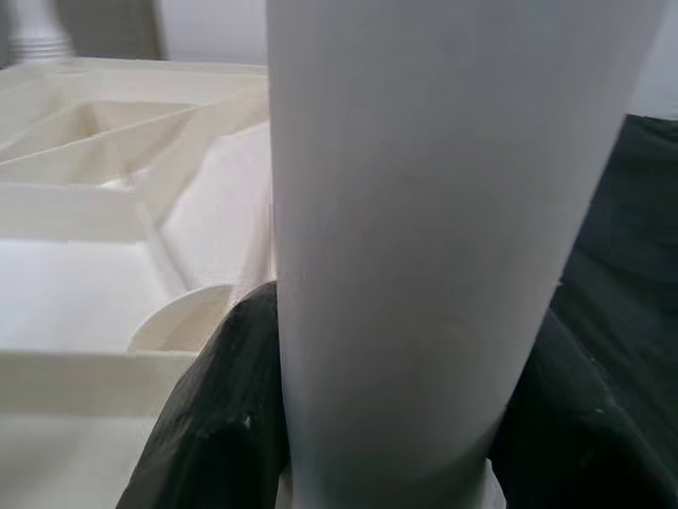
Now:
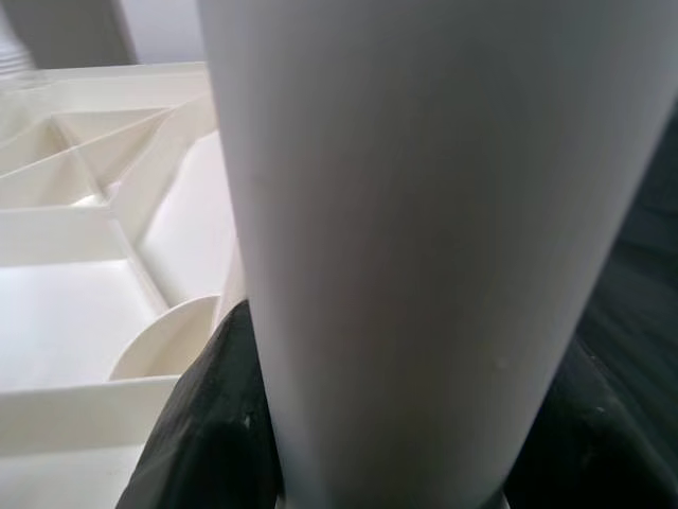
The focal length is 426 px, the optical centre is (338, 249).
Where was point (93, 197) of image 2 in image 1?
[120, 181]
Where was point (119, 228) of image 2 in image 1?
[143, 211]
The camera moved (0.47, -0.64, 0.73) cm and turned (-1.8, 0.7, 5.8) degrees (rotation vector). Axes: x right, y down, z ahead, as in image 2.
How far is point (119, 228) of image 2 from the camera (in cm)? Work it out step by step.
In image 1: (143, 211)
Lens distortion: small
With the camera's turn undone = (143, 211) rotated by (1.8, -0.7, -5.8) degrees = (133, 218)
Shift in x = 133 - 119 = 14 px
Pixels from centre = 133 - 338 = -205 px
Depth = (focal length * move right - pixels from centre * move ahead) / shift = (426 * 0.47 - (-205) * 0.73) / 14 = (200.22 - (-149.65)) / 14 = 349.87 / 14 = 25.0 cm
